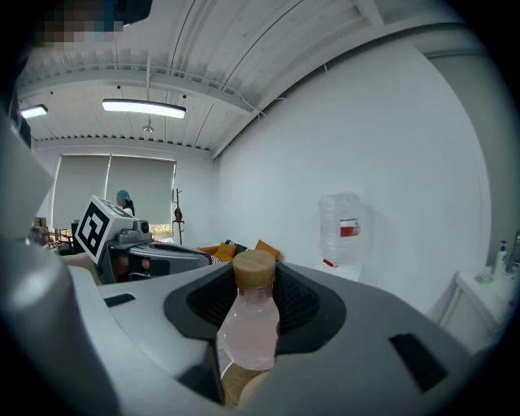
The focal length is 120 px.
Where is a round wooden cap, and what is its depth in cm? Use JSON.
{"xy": [255, 268], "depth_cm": 8.9}
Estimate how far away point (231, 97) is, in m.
1.437
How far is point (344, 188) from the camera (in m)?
0.849
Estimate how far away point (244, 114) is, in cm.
165.7
